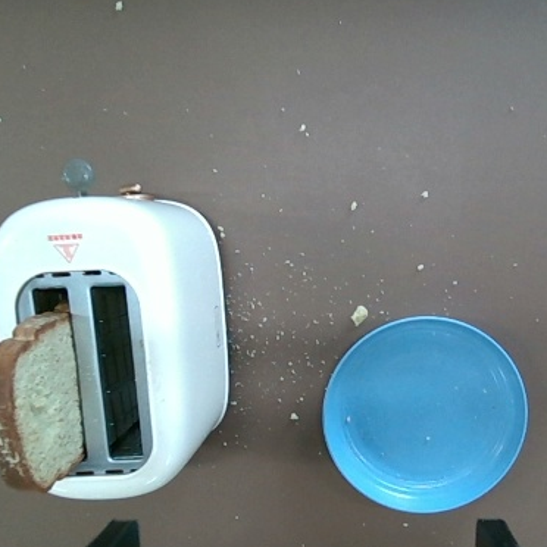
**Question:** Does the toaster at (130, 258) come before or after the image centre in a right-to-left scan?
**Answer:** after

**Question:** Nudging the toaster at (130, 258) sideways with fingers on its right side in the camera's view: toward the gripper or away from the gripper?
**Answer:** away from the gripper

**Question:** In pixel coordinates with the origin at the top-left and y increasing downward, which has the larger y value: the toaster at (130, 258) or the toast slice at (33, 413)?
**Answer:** the toast slice

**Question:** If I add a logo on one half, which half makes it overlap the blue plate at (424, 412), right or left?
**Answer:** right

